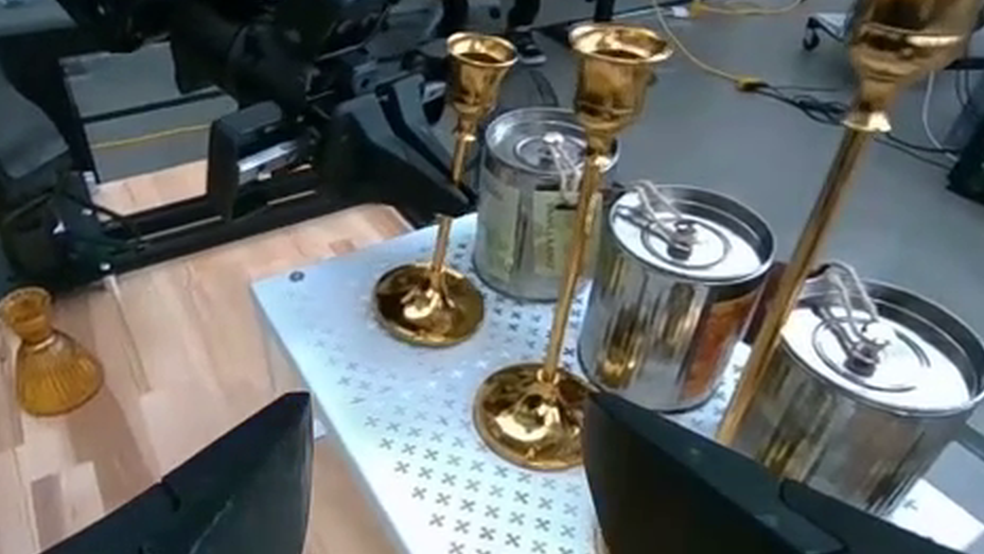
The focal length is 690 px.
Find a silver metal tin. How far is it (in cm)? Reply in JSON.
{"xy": [675, 285], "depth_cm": 30.4}
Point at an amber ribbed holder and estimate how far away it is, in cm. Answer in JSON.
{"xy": [58, 372], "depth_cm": 54.8}
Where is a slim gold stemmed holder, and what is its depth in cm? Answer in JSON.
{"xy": [531, 395], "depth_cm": 33.9}
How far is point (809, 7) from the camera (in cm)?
368.7
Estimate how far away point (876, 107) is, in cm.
16.6
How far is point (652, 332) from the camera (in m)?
0.325
